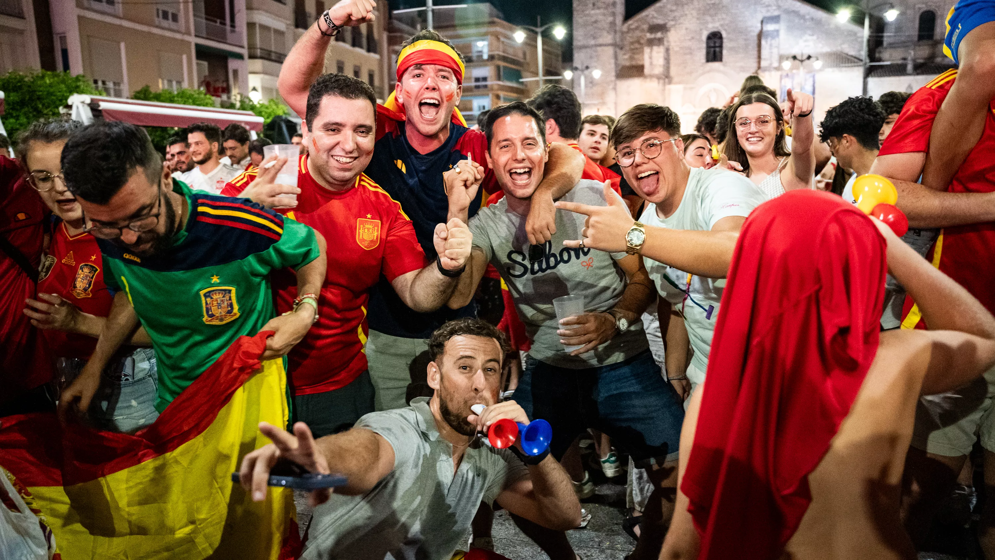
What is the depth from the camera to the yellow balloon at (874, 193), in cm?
183.8
